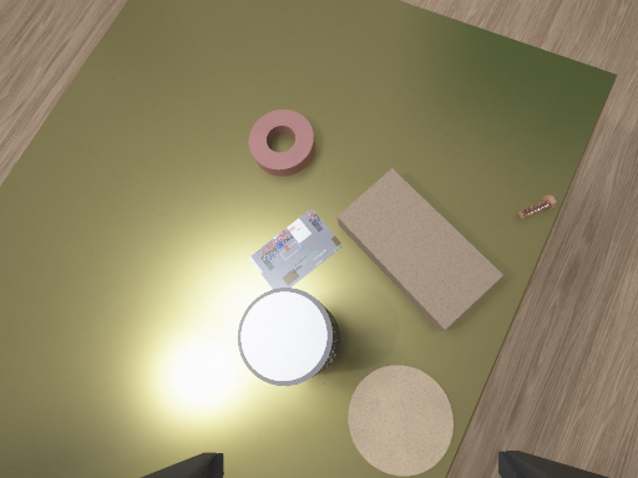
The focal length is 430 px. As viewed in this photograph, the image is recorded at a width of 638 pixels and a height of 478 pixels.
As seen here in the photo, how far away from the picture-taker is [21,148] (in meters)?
1.486

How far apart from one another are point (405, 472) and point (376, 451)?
0.030 m

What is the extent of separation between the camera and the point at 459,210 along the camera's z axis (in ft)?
1.466

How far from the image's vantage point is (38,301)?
47.1cm

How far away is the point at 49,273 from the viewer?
47.8 cm

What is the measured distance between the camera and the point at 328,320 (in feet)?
1.075

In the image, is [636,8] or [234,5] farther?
[636,8]

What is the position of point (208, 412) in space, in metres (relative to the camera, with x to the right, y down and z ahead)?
(-0.109, 0.171, 0.424)

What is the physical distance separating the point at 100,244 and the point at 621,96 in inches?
58.73

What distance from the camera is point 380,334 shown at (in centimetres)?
42.5

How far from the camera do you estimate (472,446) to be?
112.1 centimetres

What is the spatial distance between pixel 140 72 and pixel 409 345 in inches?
17.70

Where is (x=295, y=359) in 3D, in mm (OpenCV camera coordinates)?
(-17, 90, 321)

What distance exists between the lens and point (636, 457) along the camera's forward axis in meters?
1.077

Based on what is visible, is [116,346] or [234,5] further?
[234,5]

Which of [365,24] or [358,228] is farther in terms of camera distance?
[365,24]

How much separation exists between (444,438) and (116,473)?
0.316 metres
